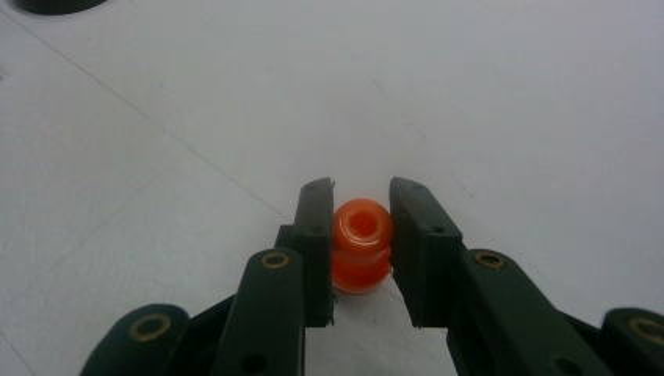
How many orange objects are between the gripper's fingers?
There is one orange object between the fingers.
Give me the depth of the small orange ribbed stamp located at x=360, y=243. I need it in m.
approx. 0.090 m
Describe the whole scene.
A dark two-fingered gripper reaches over a pale, lightly marked surface. A small, shiny orange object with a rounded top sits between its fingertips. Part of a dark, rounded item shows at the top left corner.
How far does the camera sit from the point at x=50, y=260 (m)?
approx. 0.129 m
Measure how far the small orange ribbed stamp located at x=360, y=243 and the point at x=561, y=99 are from each other. I need it in m.
approx. 0.150 m
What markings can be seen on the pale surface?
Thin lines and faint scuffs
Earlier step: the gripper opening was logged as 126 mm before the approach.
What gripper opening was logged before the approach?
The logged gripper opening was 126 mm.
